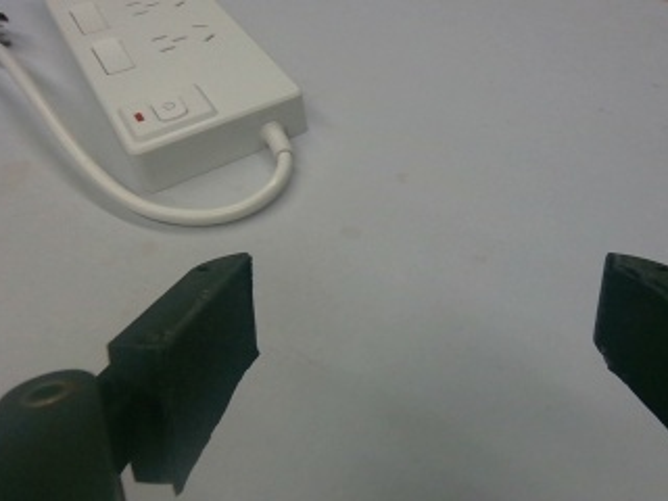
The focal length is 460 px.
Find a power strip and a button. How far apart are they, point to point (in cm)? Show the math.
Power strip: pixel (191, 88), depth ≈ 22.0 cm
Button: pixel (109, 49), depth ≈ 23.7 cm
Gap across the image ≈ 5.8 cm
Depth gap = 23.7 - 22.0 = 1.7 cm
Total distance = sqrt(gap across the image^2 + depth gap^2) = sqrt(5.8^2 + 1.7^2) = 6.0 cm
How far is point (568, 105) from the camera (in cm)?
27.2
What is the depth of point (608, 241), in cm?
21.1
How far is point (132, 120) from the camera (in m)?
0.203
